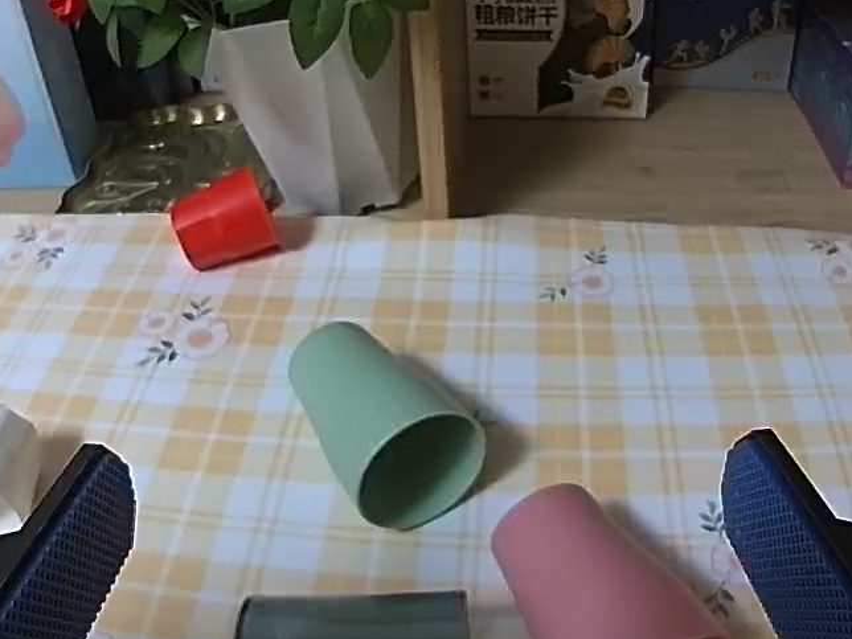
Between the checked tablecloth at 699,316 and the white flowerpot at 322,118, what's the distance? [millimeters]

They're about 288 millimeters apart.

Not the length, the width: how wide is the red cup at 225,220? [millimeters]

About 70 millimeters.

Please tell me the depth of the checked tablecloth as seen from the camera. [millimeters]

498 millimeters or so.

